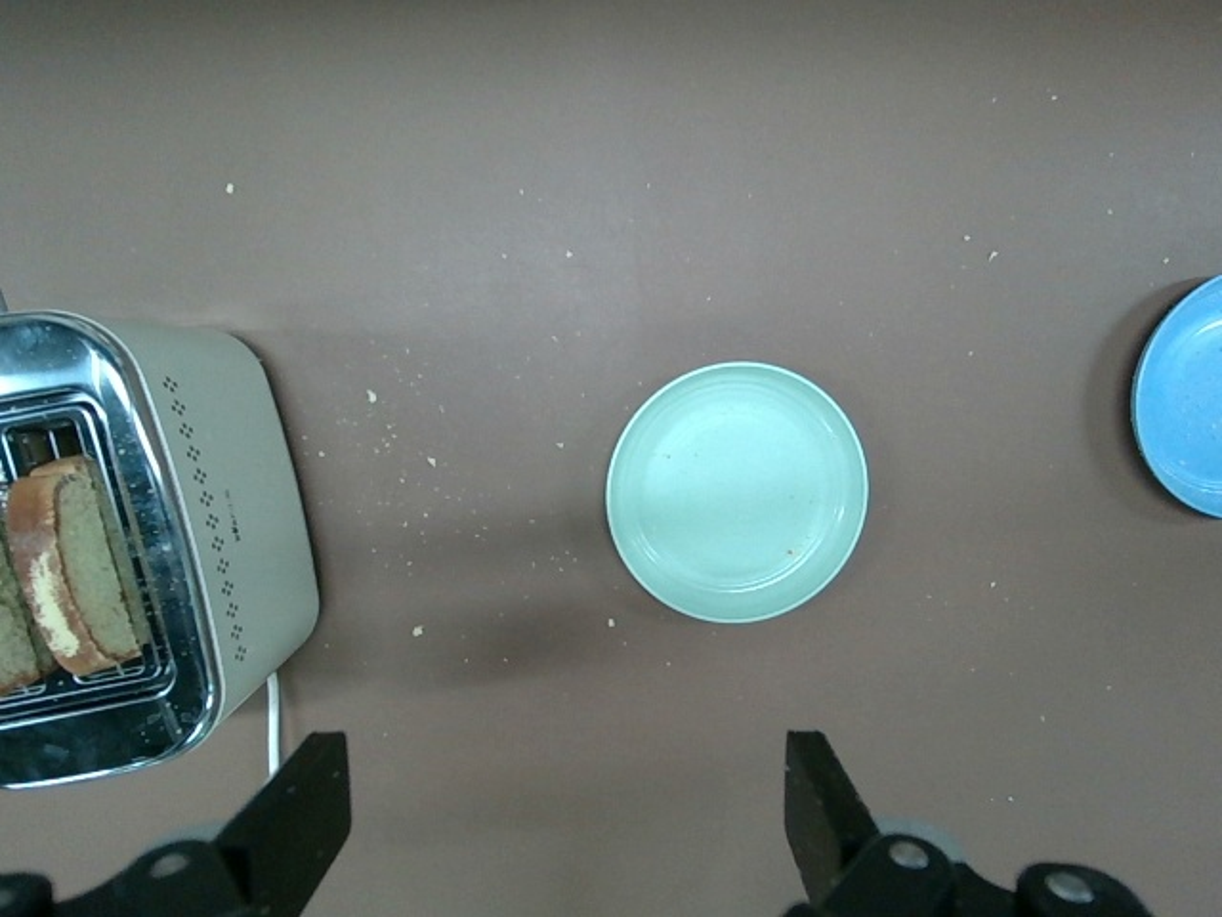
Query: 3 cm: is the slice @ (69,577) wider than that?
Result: Yep.
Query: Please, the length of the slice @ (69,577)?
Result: About 9.9 cm.
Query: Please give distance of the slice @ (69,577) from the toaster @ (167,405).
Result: Estimated: 10.3 cm.
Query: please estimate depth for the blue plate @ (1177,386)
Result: I'd say 57.8 cm.
